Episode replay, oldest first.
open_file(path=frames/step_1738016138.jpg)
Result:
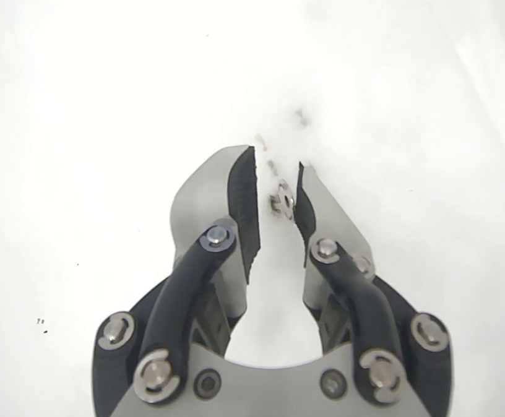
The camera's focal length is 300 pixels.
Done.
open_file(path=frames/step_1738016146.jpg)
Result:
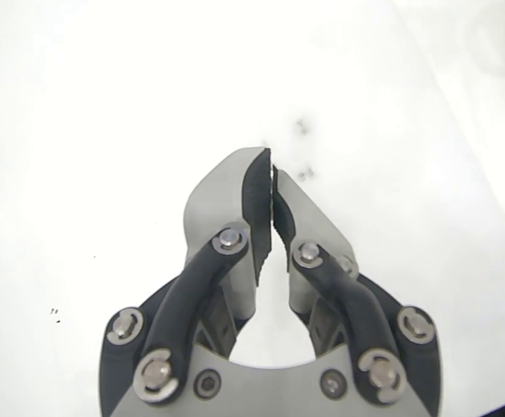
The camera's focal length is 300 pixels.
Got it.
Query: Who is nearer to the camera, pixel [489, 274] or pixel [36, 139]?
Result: pixel [489, 274]
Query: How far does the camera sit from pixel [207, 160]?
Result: 18 cm
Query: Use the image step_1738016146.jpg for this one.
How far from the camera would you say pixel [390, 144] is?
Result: 15 cm
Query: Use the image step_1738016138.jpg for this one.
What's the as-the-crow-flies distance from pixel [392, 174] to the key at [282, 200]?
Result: 6 cm
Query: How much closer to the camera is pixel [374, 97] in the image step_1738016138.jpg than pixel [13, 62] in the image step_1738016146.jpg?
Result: 7 cm
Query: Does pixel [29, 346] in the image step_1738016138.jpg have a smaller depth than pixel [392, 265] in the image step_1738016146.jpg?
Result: no
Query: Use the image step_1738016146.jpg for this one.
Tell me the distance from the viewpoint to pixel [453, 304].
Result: 16 cm
